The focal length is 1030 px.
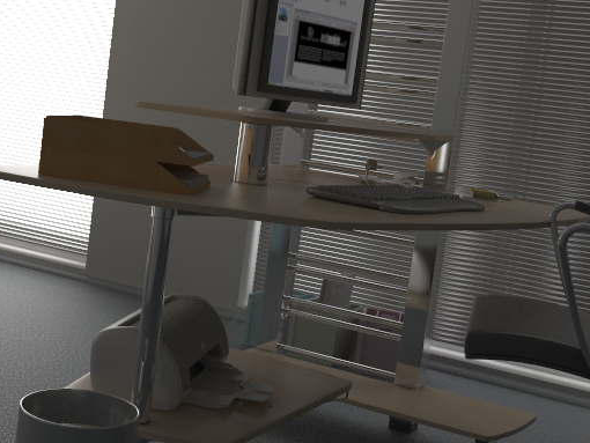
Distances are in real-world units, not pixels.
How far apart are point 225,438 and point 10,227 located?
333cm

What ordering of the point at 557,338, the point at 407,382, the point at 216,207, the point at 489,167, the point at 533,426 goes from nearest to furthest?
1. the point at 216,207
2. the point at 557,338
3. the point at 407,382
4. the point at 533,426
5. the point at 489,167

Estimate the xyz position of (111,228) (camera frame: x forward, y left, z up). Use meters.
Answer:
(4.56, 0.82, -0.03)

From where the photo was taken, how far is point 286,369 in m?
2.54

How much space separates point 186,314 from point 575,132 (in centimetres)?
198

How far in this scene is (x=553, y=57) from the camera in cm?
377

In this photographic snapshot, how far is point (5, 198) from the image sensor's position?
4912 mm

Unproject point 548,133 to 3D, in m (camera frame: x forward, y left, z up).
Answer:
(3.80, -0.92, 0.32)

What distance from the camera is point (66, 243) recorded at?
191 inches

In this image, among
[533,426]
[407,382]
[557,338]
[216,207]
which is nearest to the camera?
[216,207]

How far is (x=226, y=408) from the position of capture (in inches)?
84.9

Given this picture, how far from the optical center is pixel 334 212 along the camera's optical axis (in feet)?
6.59

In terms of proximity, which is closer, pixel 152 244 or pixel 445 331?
pixel 152 244

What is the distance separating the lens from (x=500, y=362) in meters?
3.97

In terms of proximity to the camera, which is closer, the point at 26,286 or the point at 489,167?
the point at 489,167

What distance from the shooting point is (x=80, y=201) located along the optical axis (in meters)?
4.71

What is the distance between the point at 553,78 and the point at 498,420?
1.44m

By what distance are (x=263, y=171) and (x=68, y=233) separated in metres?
2.58

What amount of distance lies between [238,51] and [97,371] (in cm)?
91

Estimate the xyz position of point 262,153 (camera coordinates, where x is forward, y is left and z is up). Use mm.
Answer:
(2372, 77, 158)

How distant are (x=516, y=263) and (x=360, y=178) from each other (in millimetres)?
1156

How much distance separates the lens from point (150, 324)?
1957 mm
